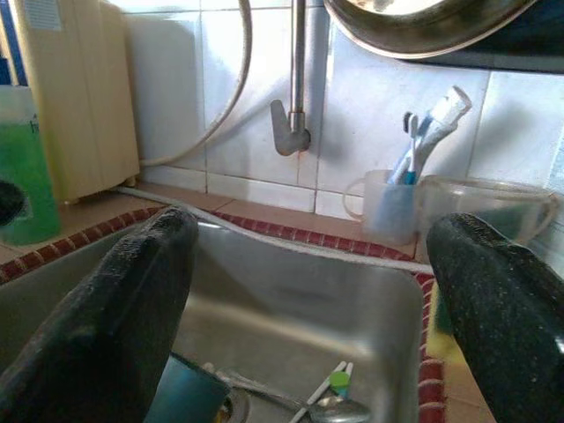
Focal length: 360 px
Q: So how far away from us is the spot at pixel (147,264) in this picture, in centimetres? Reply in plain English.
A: The distance from the camera to the spot at pixel (147,264) is 6.8 centimetres.
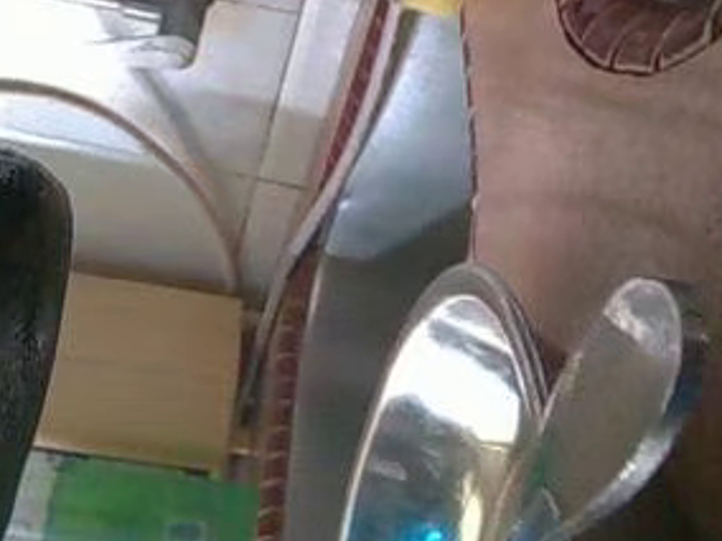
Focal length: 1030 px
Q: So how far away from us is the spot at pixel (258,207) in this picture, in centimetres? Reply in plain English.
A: The distance from the camera to the spot at pixel (258,207) is 78.2 centimetres.
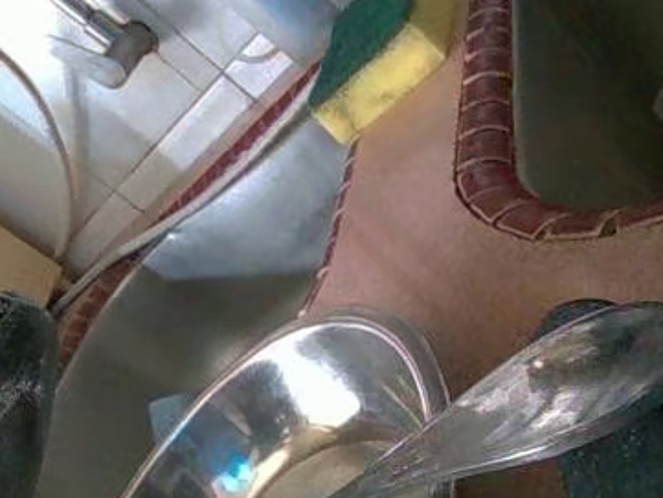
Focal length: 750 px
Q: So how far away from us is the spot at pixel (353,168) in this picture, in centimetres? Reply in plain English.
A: The distance from the camera to the spot at pixel (353,168) is 33.8 centimetres.
